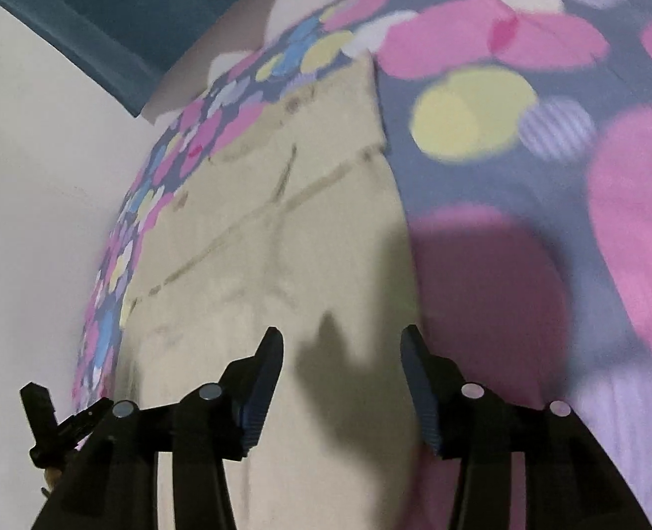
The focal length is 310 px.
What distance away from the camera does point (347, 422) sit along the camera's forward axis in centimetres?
13.2

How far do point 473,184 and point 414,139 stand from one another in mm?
66

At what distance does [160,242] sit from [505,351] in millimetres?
488

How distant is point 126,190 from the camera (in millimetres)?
1047

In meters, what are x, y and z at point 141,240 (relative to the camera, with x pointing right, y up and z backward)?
(-0.392, 0.050, -0.562)

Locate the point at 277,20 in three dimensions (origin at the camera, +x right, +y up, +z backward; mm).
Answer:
(-132, 611, -580)

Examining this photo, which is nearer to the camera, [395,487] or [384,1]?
[395,487]

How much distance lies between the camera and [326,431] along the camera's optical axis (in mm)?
136

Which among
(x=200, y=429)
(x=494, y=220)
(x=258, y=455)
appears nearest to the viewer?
(x=200, y=429)

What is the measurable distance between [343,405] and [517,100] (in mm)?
210

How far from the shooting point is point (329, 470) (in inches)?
4.90

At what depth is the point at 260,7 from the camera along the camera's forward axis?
0.544m

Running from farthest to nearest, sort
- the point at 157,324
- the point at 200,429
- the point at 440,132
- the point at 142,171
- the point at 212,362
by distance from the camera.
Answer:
1. the point at 142,171
2. the point at 157,324
3. the point at 212,362
4. the point at 440,132
5. the point at 200,429

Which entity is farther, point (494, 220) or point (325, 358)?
point (325, 358)

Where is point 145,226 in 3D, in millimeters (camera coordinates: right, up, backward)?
(-395, 80, -580)

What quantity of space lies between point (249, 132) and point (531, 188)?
0.382 m

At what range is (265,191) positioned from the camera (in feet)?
0.914

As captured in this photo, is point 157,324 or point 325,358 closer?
point 325,358

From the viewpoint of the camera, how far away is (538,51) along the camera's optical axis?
0.485 ft

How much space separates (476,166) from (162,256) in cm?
42.0

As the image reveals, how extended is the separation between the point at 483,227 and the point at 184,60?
2.929ft

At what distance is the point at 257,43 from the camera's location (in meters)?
0.637

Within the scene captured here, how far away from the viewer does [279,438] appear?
15.1cm
